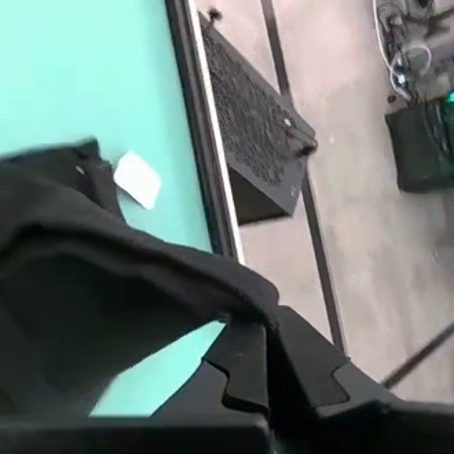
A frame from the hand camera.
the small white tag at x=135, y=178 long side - 5 centimeters
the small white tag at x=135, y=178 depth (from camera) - 42 centimeters
